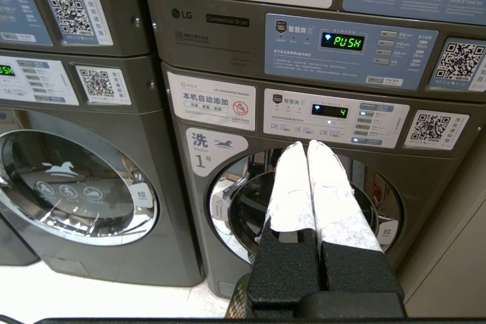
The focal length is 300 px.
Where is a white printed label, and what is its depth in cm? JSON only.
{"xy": [211, 101], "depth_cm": 61.2}
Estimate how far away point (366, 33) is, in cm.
47.8
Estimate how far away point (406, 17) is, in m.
0.46
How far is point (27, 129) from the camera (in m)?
0.74
